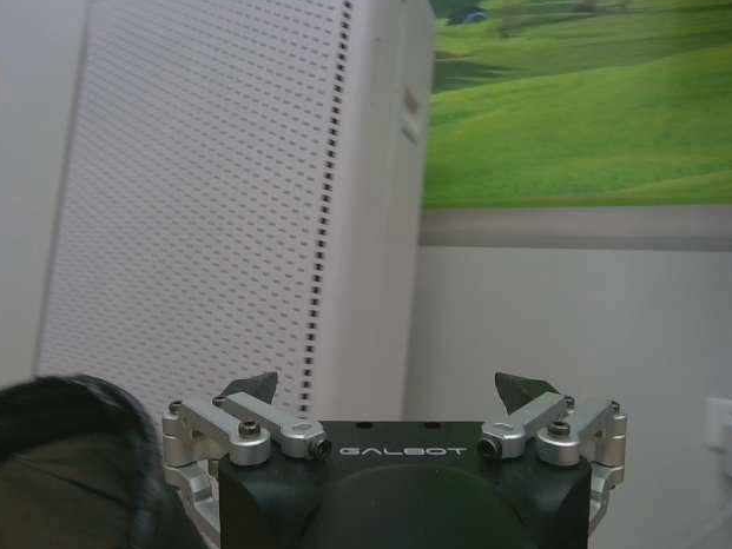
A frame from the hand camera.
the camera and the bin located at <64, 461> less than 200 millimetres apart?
no
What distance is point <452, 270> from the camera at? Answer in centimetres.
about 102.1 centimetres
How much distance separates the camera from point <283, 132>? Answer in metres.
about 0.588 metres
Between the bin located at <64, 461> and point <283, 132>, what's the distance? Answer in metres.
about 0.423 metres
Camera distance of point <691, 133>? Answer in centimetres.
about 84.7 centimetres
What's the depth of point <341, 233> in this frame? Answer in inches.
about 21.9 inches
